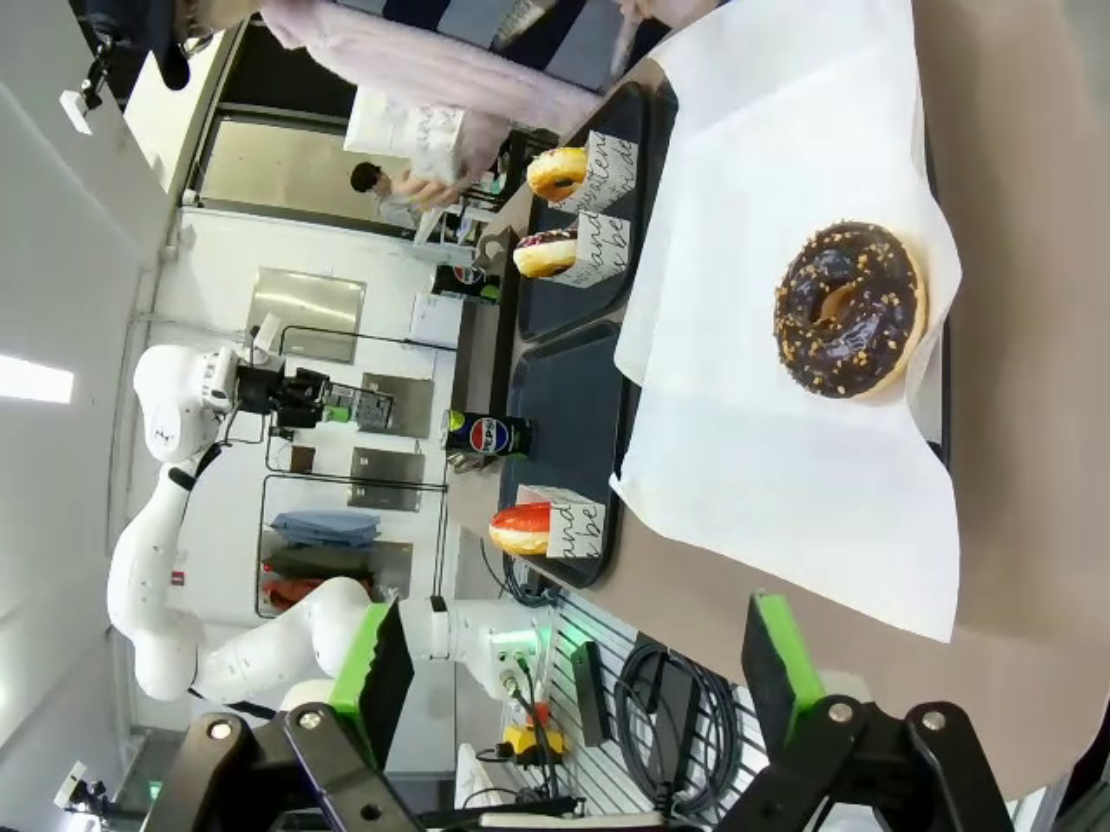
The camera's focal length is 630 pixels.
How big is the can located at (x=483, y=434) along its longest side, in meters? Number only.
0.109
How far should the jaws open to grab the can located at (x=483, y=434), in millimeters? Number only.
52
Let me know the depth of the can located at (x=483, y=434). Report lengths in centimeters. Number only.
77.2
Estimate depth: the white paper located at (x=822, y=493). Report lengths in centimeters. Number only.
32.4
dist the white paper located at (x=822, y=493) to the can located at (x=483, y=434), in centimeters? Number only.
50.8
